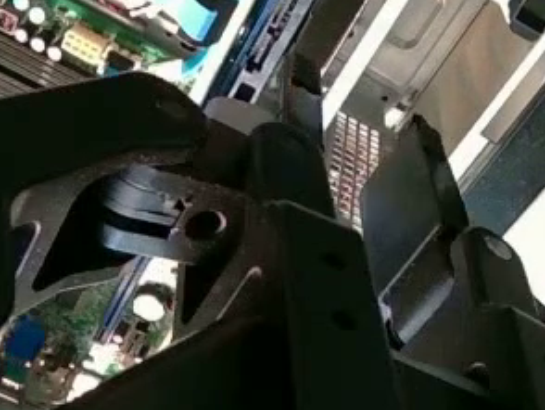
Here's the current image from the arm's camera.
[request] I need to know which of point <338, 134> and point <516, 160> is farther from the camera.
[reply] point <338, 134>
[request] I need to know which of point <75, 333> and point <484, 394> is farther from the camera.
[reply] point <75, 333>
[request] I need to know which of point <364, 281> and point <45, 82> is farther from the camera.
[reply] point <45, 82>
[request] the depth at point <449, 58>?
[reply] about 0.368 m
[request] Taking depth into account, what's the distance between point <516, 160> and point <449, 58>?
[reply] about 0.169 m
